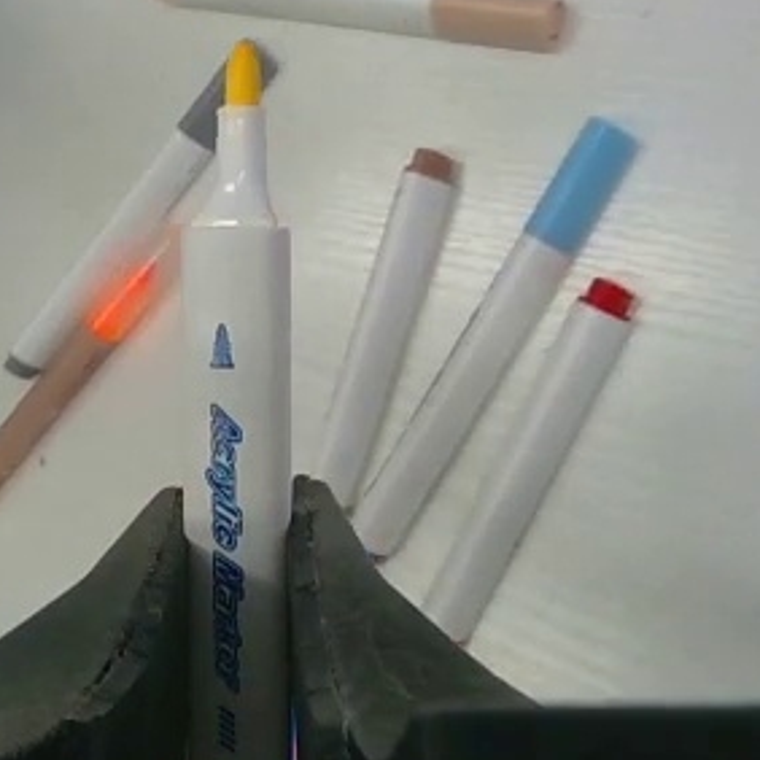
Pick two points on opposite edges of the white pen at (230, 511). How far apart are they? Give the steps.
Physical span ≈ 1.2 cm
Edges: (185, 512), (290, 511)
Span in the image = sqrt((290 - 185)^2 + (512 - 511)^2) = 105 px
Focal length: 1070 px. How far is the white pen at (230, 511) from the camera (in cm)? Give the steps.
Distance from the camera = focal length * physical span / span in the image = 1070 * 1.2 / 105 = 12.2 cm
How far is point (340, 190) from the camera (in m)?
0.280
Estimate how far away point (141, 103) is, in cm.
31.5
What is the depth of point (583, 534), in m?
0.244
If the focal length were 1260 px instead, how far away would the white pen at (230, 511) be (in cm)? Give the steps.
Distance from the camera = focal length * physical span / span in the image = 1260 * 1.2 / 105 = 14.4 cm
